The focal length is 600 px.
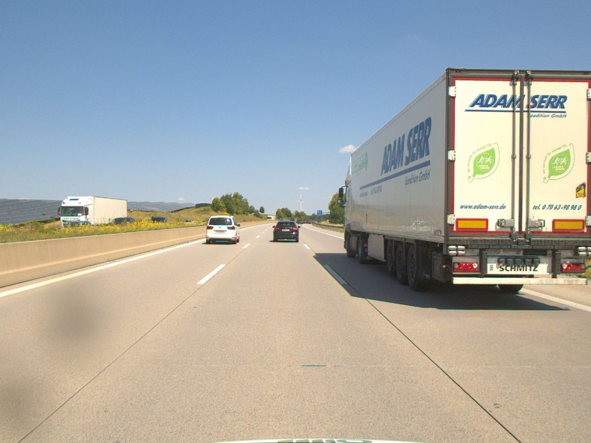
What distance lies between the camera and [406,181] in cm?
1371

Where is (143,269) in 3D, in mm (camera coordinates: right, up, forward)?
(-4558, -1368, 17931)

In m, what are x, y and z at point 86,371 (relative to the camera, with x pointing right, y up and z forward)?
(-2.11, -1.44, 6.02)

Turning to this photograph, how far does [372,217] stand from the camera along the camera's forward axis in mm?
18463

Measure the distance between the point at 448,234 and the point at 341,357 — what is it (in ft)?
14.1

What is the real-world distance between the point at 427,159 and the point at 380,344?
5304 millimetres

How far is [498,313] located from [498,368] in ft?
11.7

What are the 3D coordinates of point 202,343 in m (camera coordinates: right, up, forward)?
(-1.15, -1.45, 7.42)

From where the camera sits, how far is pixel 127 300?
36.2 ft

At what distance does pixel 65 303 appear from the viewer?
10703 mm

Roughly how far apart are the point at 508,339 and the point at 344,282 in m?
7.05

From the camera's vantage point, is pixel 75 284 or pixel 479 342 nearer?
pixel 479 342

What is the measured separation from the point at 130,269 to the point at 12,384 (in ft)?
41.7

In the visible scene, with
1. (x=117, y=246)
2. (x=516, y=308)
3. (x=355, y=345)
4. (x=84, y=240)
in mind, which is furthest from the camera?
(x=117, y=246)

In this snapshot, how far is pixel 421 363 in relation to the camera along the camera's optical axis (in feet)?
21.0

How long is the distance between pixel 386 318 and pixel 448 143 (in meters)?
3.04

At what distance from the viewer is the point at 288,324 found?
873 cm

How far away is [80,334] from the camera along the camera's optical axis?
793 cm

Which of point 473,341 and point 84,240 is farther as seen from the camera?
point 84,240

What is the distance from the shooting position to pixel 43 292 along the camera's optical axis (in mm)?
12255

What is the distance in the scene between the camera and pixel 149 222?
31815 mm

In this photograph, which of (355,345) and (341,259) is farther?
(341,259)

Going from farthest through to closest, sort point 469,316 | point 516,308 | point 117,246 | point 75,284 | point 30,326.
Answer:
point 117,246 > point 75,284 > point 516,308 > point 469,316 > point 30,326
